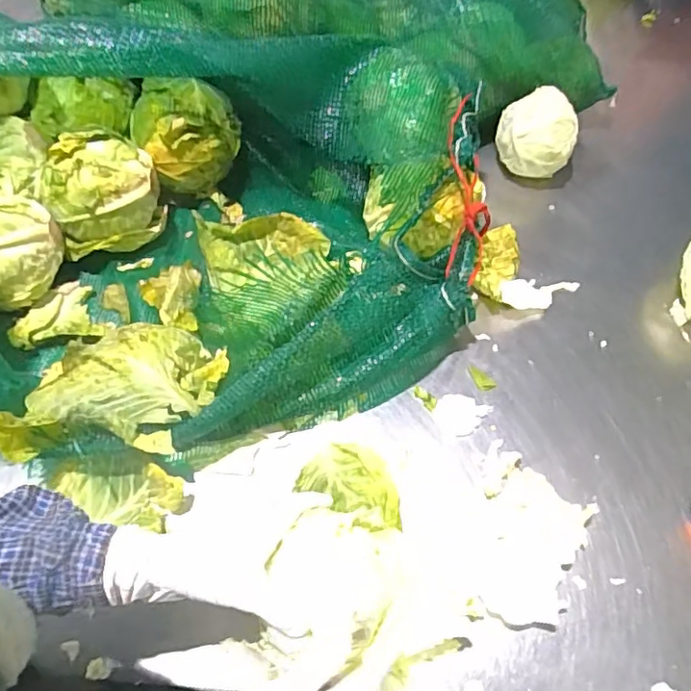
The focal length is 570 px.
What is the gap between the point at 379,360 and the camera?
1.962ft

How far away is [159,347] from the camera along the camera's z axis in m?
0.588

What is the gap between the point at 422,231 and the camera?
66.2 cm

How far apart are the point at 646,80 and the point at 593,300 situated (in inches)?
22.20

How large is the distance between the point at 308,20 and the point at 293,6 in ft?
0.082

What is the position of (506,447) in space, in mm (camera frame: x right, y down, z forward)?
(174, 111, 622)

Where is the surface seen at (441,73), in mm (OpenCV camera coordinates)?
(112, -319, 674)

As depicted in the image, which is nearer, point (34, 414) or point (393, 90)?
point (34, 414)

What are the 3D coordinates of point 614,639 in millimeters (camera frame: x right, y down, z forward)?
(252, 276, 539)

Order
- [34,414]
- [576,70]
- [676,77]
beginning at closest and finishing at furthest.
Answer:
[34,414] < [576,70] < [676,77]

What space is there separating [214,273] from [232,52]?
0.241 metres

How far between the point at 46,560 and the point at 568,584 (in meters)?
0.459

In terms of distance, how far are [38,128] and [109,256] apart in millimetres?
169

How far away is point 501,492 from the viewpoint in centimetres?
59.7

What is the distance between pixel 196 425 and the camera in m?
0.549

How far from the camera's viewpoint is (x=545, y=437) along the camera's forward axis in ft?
2.059

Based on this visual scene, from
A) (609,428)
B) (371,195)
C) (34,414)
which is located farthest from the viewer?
(371,195)

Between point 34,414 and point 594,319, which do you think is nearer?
point 34,414

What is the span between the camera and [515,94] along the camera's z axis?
0.782 m

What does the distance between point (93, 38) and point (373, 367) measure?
0.468 meters

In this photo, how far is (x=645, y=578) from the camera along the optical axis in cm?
56.3

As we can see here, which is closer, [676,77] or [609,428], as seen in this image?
[609,428]

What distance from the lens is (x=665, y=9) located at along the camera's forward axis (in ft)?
3.173
